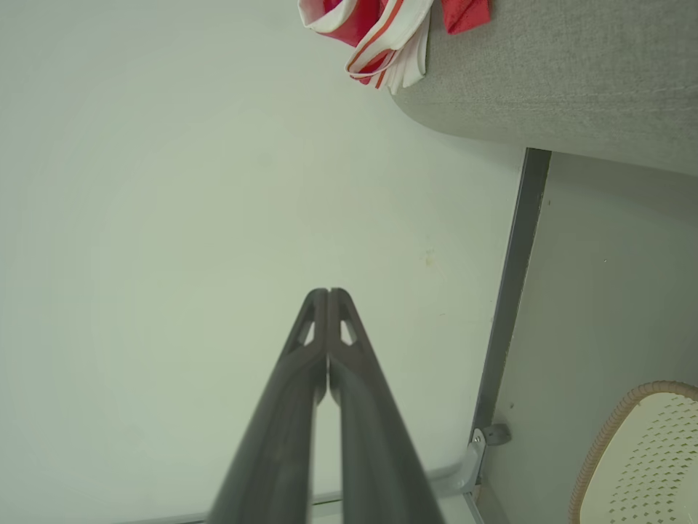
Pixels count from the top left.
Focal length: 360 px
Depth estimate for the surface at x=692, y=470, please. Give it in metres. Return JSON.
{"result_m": 0.416}
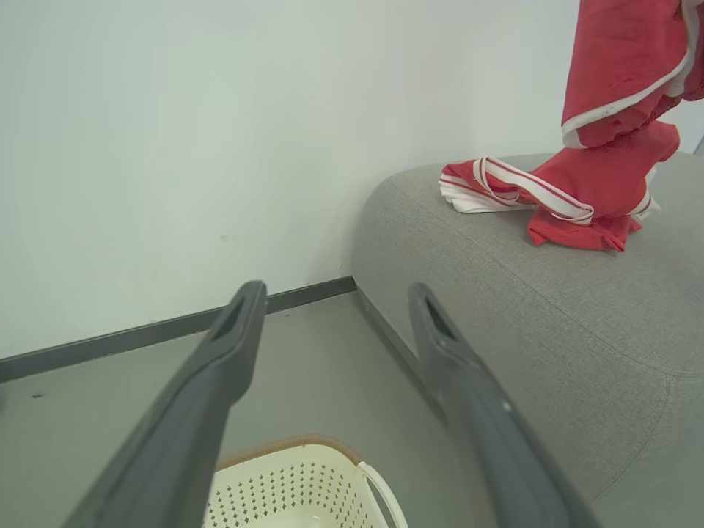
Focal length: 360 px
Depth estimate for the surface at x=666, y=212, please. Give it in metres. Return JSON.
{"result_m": 0.586}
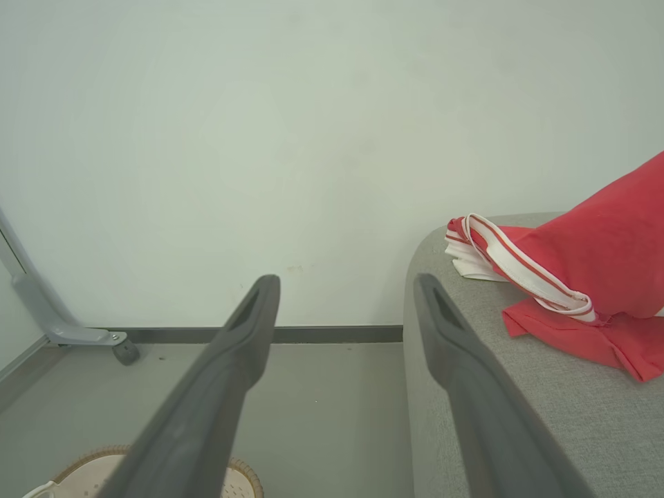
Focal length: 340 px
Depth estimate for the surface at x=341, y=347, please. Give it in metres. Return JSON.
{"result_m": 0.801}
